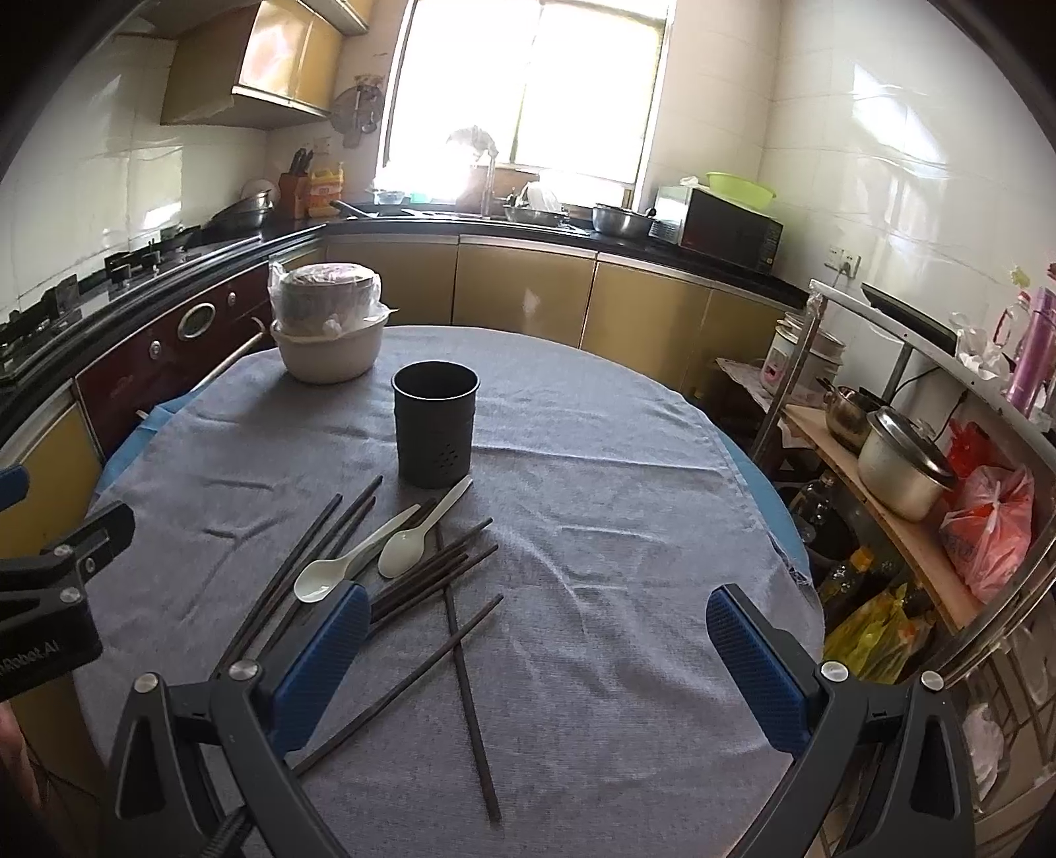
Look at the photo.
**The black cup less wide than 13 centimetres? Write 1 for yes and 0 for no.**
1

**how long is the thing, the black cup
Don't use digits.**
Thirteen centimetres

